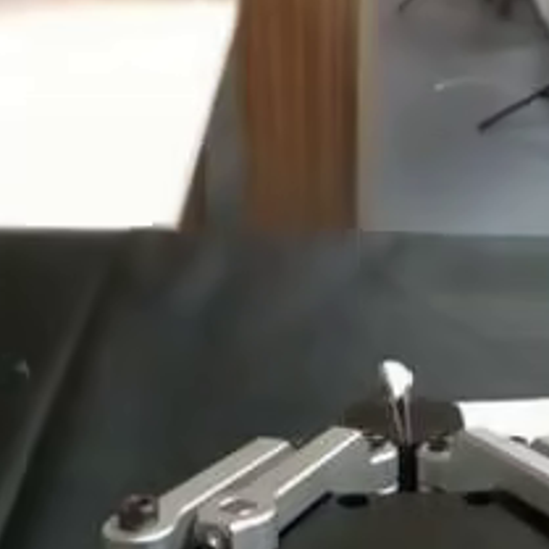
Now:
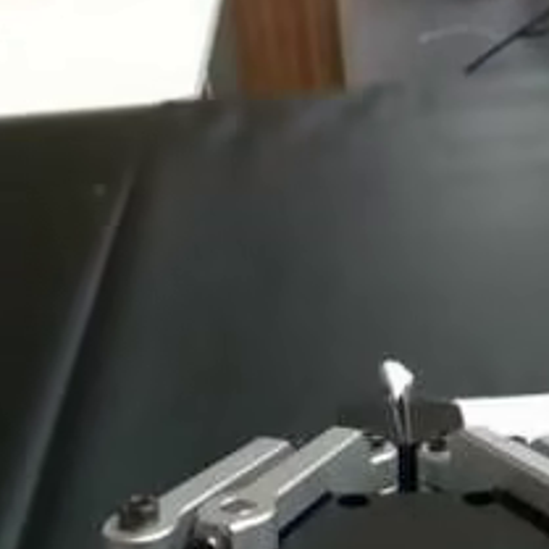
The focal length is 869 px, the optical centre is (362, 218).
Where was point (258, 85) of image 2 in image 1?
[259, 148]
